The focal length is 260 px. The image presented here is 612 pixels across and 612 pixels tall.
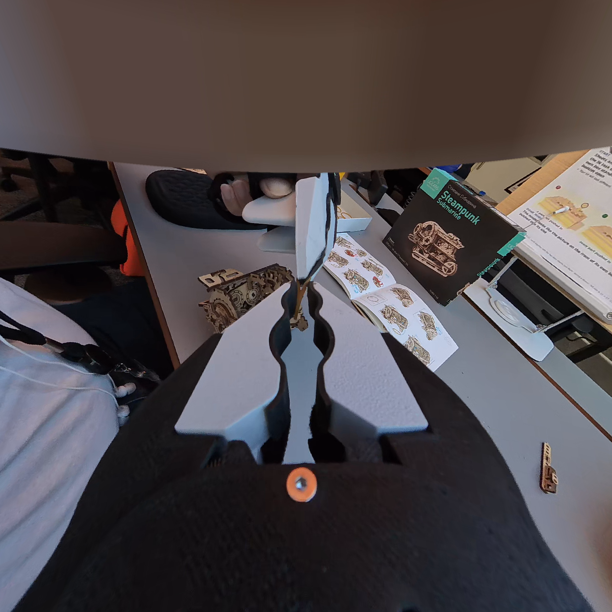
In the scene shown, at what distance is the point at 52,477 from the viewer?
16.8 cm

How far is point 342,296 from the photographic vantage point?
39.6cm

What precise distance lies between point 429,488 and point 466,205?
0.51 meters

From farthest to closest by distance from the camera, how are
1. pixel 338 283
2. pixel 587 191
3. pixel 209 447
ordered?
1. pixel 587 191
2. pixel 338 283
3. pixel 209 447

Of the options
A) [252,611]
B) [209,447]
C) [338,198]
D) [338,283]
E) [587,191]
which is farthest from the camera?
[587,191]

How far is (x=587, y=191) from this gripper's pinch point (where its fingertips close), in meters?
0.60

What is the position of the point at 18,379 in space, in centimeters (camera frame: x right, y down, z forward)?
(-19.9, 5.1, 17.8)

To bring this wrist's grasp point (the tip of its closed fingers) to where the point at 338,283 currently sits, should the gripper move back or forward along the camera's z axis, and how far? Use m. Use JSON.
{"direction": "forward", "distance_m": 0.262}

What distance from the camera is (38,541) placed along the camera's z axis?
0.15 m

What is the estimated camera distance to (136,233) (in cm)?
31.1

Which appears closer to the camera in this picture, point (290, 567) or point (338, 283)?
point (290, 567)

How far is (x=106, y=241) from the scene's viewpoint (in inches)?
16.30

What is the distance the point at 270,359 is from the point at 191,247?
0.30 metres

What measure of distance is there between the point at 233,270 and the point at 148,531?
21.2 centimetres

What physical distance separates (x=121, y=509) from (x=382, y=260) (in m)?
0.53

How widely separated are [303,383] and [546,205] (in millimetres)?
565

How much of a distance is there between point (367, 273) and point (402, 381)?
0.39m

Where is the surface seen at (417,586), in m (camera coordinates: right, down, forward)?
(0.017, 0.042, 0.039)

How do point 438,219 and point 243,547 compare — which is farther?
point 438,219

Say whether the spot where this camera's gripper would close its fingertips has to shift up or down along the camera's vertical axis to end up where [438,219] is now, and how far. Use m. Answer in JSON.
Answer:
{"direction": "up", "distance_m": 0.148}

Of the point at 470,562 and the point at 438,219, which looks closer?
the point at 470,562

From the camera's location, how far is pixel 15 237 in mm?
357

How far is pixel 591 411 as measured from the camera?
1.538 ft

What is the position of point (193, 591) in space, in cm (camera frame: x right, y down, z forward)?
(-1.7, 4.3, 3.8)

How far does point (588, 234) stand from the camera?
443 millimetres

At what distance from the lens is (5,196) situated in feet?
3.69

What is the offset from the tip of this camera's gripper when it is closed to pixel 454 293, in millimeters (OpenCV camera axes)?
(278, -10, 324)
